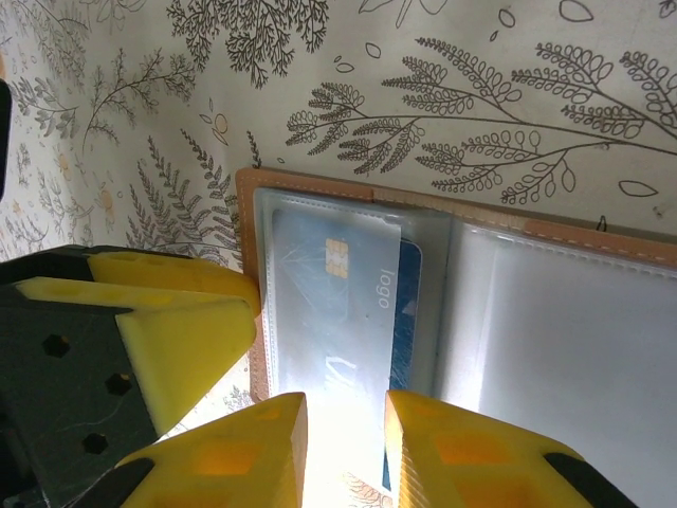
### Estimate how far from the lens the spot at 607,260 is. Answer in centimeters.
8.7

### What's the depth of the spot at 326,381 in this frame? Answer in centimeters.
14.1

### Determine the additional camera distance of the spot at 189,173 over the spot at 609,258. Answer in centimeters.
9.2

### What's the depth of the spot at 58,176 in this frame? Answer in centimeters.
27.9

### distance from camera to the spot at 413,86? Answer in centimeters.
10.5

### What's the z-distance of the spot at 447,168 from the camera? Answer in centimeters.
10.5

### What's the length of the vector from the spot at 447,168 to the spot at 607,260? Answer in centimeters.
4.2

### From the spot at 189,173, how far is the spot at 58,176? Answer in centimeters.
16.3

